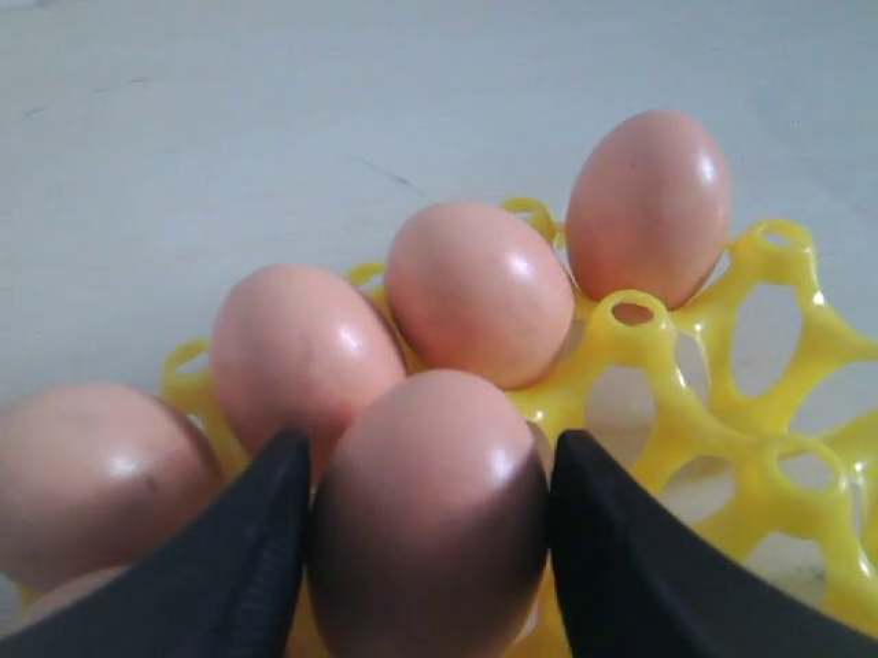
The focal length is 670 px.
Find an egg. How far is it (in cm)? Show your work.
Location: (479, 291)
Opposite edges: (387, 263), (572, 320)
Size in pixels = √((572 - 387)² + (320 - 263)²) = 194 px
Actual size ≈ 4.7 cm
Distance = focal length × actual size / size in pixels = 670 × 4.7 / 194 = 16.2 cm
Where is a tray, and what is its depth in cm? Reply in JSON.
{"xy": [768, 398], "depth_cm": 17.7}
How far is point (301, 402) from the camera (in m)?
0.14
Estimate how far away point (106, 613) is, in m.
0.07
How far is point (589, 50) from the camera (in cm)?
33.7
